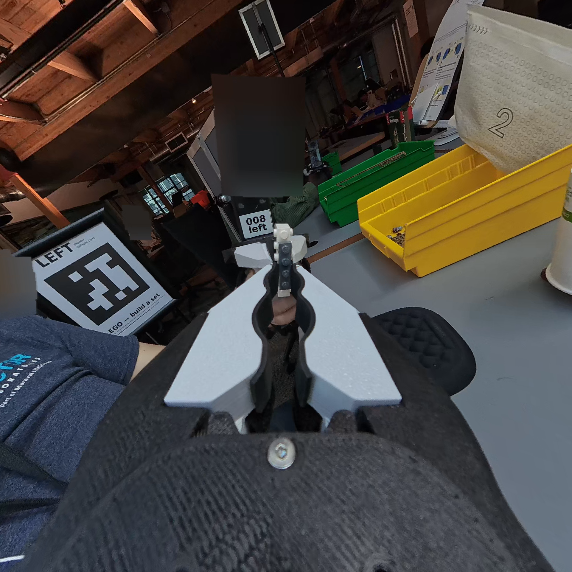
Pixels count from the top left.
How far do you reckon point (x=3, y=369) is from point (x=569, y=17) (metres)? 3.94 m
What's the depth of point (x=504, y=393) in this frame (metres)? 0.21 m
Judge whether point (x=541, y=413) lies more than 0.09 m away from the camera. yes
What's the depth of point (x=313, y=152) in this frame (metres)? 1.26 m
